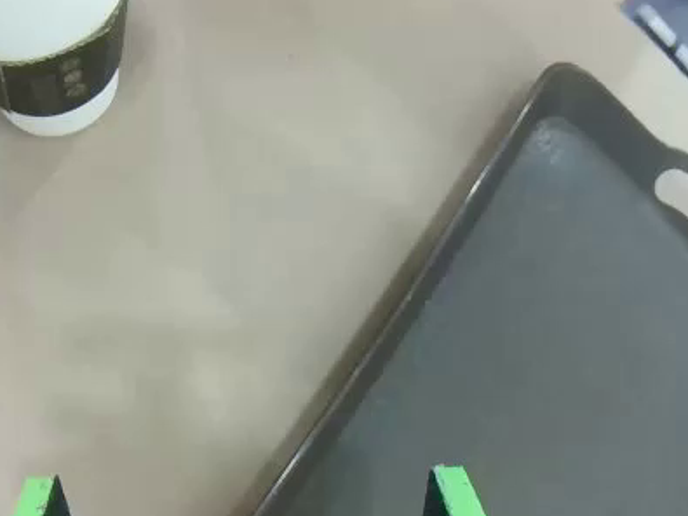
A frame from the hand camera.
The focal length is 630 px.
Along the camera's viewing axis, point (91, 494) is 25 cm out.
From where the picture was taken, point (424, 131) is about 33 cm away.
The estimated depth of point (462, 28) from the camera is 35 cm.
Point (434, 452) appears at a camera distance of 29 cm.
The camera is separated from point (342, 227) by 30 cm.
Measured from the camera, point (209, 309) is 28 cm away.
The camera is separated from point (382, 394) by 29 cm.
